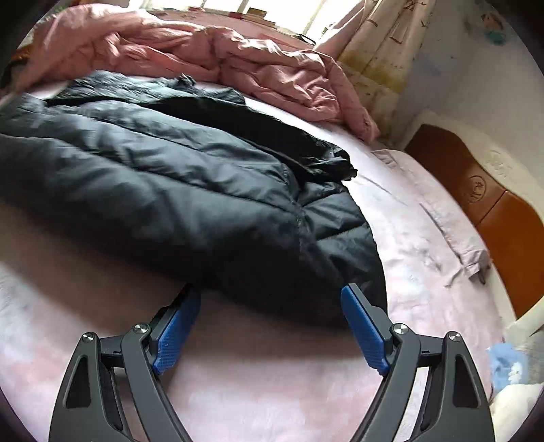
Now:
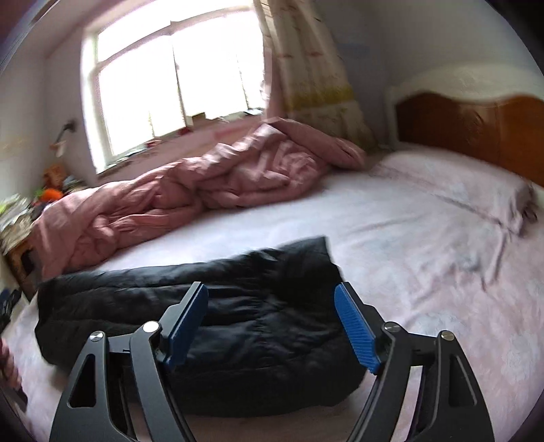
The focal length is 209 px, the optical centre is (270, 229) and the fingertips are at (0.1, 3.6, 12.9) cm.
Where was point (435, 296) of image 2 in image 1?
[412, 257]
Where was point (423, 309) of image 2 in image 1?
[404, 258]
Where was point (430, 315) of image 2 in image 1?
[408, 267]
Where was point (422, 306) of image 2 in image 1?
[403, 256]
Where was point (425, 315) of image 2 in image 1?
[405, 263]
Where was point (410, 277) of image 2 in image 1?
[394, 232]
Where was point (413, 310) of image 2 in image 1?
[396, 254]
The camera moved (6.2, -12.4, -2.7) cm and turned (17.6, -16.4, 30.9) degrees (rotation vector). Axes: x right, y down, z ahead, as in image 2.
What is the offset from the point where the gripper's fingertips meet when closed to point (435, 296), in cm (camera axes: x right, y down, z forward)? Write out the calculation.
Match in image 1: (412, 257)
Lens distortion: too large to triangulate
Depth: about 22.0 cm
Right of the camera: about 23.8 cm
Down from the camera: about 9.7 cm
From the fingertips = (right, down, depth) - fingertips = (23.8, 9.7, 22.0) - (0.1, 3.6, 12.9) = (23.7, 6.1, 9.1) cm
Between the fingers? no
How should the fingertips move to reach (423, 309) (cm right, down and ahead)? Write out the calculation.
Match in image 1: (404, 258)
Lens distortion: too large to triangulate
Depth: about 21.1 cm
Right of the camera: about 20.8 cm
Down from the camera: about 10.9 cm
From the fingertips = (right, down, depth) - fingertips = (20.8, 10.9, 21.1) - (0.1, 3.6, 12.9) = (20.7, 7.3, 8.2) cm
Between the fingers? no
